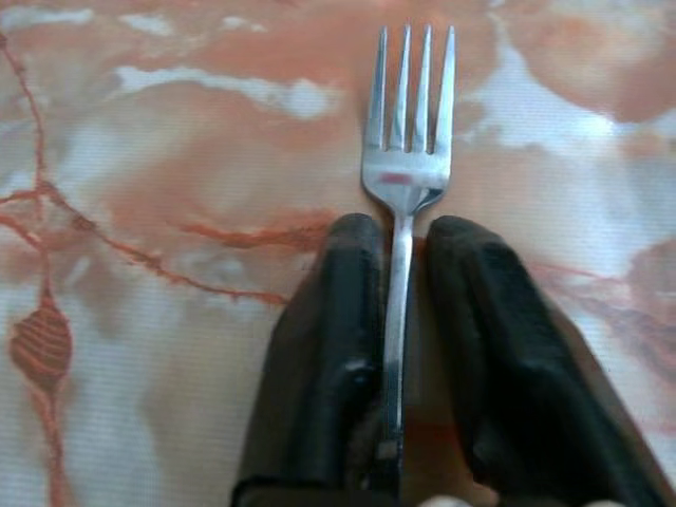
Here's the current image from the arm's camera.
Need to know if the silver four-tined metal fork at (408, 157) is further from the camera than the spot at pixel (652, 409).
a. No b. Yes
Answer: b
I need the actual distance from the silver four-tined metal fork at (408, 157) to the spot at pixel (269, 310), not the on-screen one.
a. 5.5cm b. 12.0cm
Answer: a
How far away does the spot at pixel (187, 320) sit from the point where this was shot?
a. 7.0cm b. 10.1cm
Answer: b
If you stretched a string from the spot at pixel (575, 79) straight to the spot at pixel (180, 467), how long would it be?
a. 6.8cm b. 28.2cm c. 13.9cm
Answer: c
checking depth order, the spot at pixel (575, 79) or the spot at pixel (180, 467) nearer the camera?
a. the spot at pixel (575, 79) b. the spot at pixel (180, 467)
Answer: b
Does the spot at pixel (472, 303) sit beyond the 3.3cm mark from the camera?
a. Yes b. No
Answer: a
